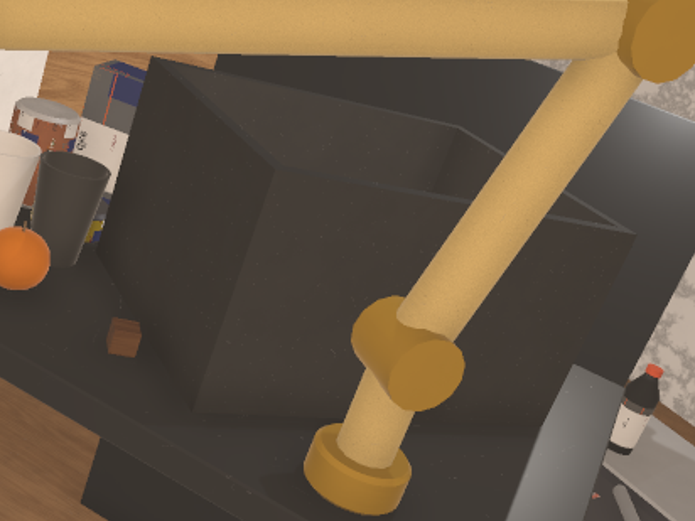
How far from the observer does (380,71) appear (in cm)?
151.2

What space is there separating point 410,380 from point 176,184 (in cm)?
30.1

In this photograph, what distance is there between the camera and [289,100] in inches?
41.80

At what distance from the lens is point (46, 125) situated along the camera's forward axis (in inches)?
41.59

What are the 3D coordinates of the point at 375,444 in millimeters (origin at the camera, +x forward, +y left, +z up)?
(767, -21, -140)

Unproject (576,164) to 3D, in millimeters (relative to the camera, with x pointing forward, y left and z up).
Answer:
(721, -159, 67)

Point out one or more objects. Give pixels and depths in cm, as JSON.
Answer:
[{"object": "block", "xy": [123, 338], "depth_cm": 85.7}]

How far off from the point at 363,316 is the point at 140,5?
304 mm

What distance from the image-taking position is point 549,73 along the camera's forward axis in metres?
1.432

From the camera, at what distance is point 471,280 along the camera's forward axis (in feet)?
2.396

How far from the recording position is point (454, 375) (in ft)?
2.460

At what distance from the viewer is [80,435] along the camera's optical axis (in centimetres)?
208.6

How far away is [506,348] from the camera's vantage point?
96.6cm
